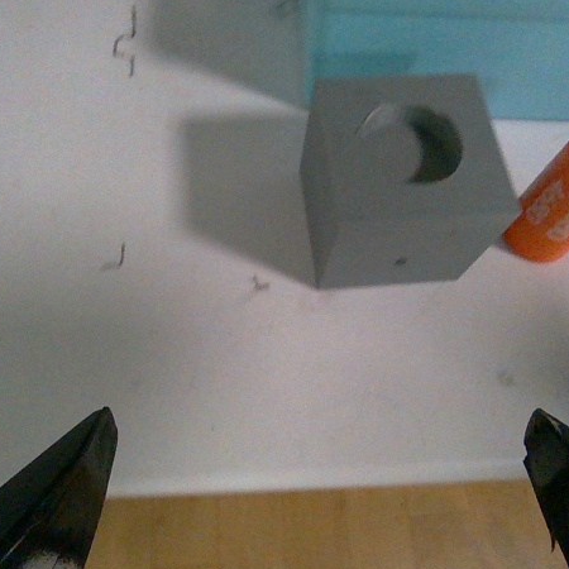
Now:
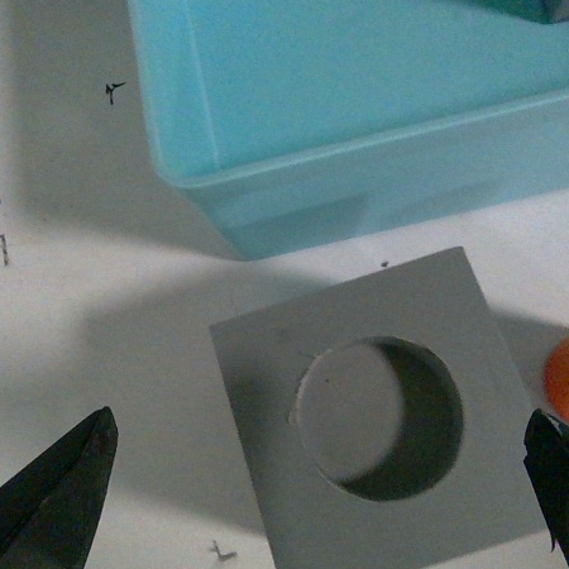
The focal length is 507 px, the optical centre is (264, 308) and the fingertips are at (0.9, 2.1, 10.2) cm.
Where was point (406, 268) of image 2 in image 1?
[440, 77]
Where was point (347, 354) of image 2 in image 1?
[394, 126]
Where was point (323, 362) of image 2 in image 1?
[381, 113]
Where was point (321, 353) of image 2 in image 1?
[381, 105]
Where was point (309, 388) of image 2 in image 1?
[369, 126]
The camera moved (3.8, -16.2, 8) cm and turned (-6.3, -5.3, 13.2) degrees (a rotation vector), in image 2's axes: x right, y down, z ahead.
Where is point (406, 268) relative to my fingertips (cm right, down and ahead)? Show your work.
Match in image 1: (440, 77)
Lens distortion: small
Corrected for the turn = (440, 77) rotated by (6.3, 5.3, -13.2) degrees = (437, -47)
Shift in y = -47 - 268 = -315 px
Pixels from centre = -47 - 308 = -355 px
Depth = (focal length * move down - pixels from centre * move ahead) / shift = (507 * (-16.2) - (-355) * 8) / (-315) = (-8213.4 - (-2840)) / (-315) = -5373.4 / (-315) = 17.1 cm
Right of the camera = (x - centre x) * depth / focal length = (406 - 264) * 17.1 / 507 = 4.8 cm
Down from the camera = (y - centre y) * depth / focal length = (268 - 308) * 17.1 / 507 = -1.3 cm
Offset = (right, down, depth) - fingertips = (4.8, -1.3, 17.1) - (0.9, 2.1, 10.2) = (3.9, -3.4, 6.9) cm
Would the fingertips close on that exact spot? no
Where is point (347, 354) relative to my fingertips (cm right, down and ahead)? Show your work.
Match in image 1: (394, 126)
Lens distortion: small
Corrected for the turn = (394, 126) rotated by (6.3, 5.3, -13.2) degrees = (397, 22)
Shift in y = 22 - 354 = -332 px
Pixels from centre = 22 - 308 = -286 px
Depth = (focal length * move down - pixels from centre * move ahead) / shift = (507 * (-16.2) - (-286) * 8) / (-332) = (-8213.4 - (-2288)) / (-332) = -5925.4 / (-332) = 17.8 cm
Right of the camera = (x - centre x) * depth / focal length = (347 - 264) * 17.8 / 507 = 2.9 cm
Down from the camera = (y - centre y) * depth / focal length = (354 - 308) * 17.8 / 507 = 1.6 cm
Offset = (right, down, depth) - fingertips = (2.9, 1.6, 17.8) - (0.9, 2.1, 10.2) = (2.0, -0.5, 7.6) cm
Would the fingertips close on that exact spot? no
